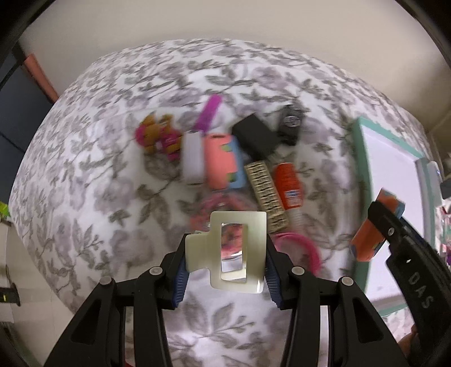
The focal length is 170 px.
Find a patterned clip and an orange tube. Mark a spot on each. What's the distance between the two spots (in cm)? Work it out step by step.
Patterned clip: pixel (265, 192), depth ≈ 17.8 cm
Orange tube: pixel (289, 186), depth ≈ 17.6 cm
Gap in the image plane ≈ 2.7 cm
Depth gap = 17.8 - 17.6 = 0.2 cm
Total distance = sqrt(gap in the image plane^2 + depth gap^2) = sqrt(2.7^2 + 0.2^2) = 2.7 cm
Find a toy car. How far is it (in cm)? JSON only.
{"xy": [290, 124], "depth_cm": 19.3}
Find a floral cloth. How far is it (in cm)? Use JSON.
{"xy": [93, 180], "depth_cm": 20.7}
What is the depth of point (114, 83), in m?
0.292
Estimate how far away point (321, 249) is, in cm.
16.9
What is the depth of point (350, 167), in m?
0.199
